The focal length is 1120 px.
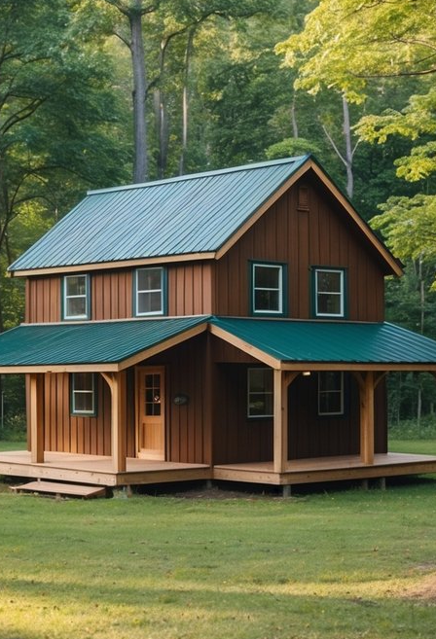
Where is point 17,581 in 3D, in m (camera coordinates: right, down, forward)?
(-2.04, 2.65, 11.36)

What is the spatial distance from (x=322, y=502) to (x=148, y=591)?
9345 millimetres

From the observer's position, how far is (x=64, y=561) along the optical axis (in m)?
12.8

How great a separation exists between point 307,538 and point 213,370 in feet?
25.2

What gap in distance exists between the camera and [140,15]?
38.1 meters

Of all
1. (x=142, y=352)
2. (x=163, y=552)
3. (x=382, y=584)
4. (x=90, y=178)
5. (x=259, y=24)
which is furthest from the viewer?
(x=259, y=24)

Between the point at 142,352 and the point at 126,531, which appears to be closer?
the point at 126,531

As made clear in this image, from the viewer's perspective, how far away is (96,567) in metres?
12.4

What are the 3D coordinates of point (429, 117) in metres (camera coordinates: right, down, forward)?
(3.53, -3.37, 18.72)

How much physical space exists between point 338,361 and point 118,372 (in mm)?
4133

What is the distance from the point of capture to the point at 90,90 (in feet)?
122

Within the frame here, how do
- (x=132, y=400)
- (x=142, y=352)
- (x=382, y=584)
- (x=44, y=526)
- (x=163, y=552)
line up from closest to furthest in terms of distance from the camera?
(x=382, y=584)
(x=163, y=552)
(x=44, y=526)
(x=142, y=352)
(x=132, y=400)

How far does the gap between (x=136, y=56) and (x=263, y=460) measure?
1917 cm

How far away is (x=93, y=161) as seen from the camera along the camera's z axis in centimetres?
3780

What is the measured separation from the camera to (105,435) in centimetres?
2430

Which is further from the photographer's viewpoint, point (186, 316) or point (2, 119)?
point (2, 119)

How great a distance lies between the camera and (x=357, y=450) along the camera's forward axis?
83.5 ft

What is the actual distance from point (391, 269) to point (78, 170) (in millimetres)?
14797

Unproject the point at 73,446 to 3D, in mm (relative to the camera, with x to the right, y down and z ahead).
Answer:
(-3236, 2852, 25085)

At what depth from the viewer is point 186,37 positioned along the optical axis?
42.6m

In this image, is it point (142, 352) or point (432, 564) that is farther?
point (142, 352)

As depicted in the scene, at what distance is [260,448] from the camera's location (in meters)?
23.3

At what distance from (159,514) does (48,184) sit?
23.2 meters
